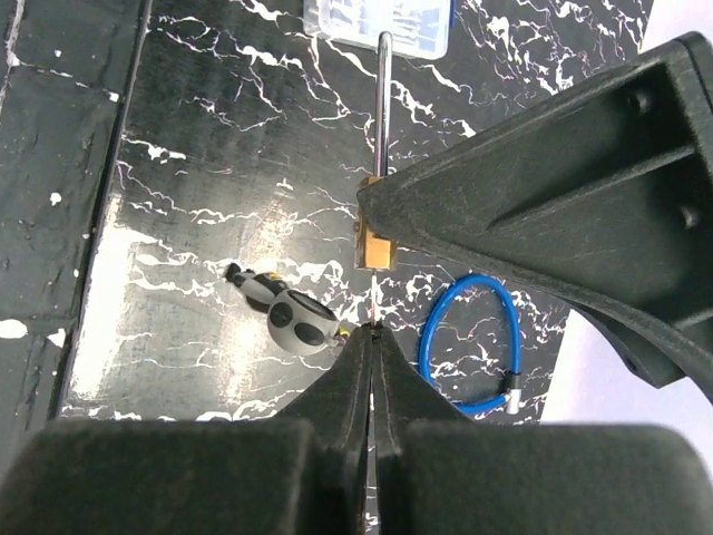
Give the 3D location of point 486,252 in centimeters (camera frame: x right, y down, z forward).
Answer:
(3.4, -0.4, 12.6)

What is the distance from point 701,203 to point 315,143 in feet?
1.18

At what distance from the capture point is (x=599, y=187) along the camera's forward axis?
0.11 m

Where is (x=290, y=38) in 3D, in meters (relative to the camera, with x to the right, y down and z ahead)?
(-0.054, -0.187, 0.399)

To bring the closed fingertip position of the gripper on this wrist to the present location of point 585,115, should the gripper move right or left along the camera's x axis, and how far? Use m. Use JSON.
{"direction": "right", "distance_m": 0.058}

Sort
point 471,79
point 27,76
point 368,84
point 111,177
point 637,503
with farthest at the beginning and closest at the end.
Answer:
1. point 471,79
2. point 368,84
3. point 111,177
4. point 27,76
5. point 637,503

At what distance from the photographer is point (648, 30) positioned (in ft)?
2.54

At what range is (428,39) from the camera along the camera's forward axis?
0.44 m

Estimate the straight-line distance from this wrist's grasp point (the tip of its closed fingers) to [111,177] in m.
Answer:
0.27

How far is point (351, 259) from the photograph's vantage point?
0.48 meters

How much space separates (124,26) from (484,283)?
0.47 m

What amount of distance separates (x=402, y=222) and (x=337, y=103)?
0.34 metres

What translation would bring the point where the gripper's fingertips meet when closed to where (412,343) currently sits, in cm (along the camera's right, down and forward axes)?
(6.6, 6.8, 40.3)

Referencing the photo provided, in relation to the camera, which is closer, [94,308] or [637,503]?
[637,503]

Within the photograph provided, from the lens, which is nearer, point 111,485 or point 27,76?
point 111,485

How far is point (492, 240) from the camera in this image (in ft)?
0.41

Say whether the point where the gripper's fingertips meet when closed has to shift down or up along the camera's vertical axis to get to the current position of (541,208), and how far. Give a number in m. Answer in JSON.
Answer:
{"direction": "up", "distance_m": 0.034}

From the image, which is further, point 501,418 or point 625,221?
point 501,418

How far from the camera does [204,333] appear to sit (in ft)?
1.32

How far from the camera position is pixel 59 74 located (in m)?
0.31

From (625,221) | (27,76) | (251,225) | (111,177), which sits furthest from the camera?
(251,225)

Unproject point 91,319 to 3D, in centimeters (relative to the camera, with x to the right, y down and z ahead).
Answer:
(-18.8, 3.7, 35.0)

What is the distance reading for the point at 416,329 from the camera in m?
0.56

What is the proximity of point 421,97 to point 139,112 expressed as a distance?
0.28 metres

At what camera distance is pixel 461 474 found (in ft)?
0.10

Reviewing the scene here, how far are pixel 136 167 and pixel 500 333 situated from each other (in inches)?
20.01
